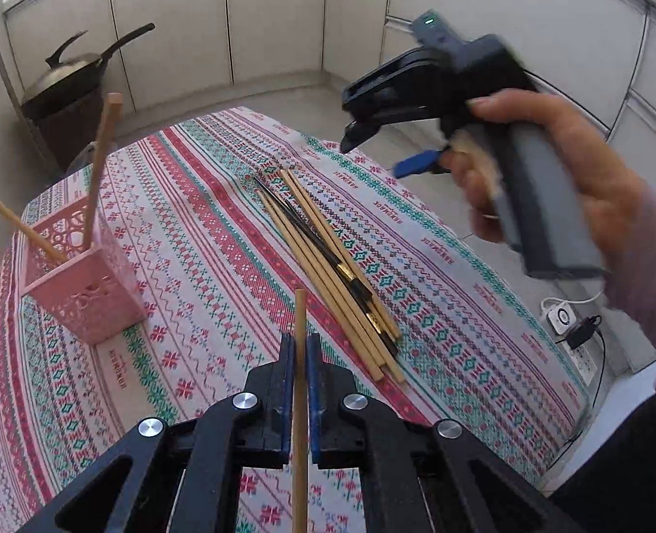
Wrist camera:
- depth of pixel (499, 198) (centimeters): 13.2
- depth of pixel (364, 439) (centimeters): 6.9
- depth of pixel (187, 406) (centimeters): 18.7
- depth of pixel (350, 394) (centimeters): 8.4
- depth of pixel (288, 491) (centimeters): 15.9
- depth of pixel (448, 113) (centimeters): 15.4
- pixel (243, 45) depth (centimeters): 88.3
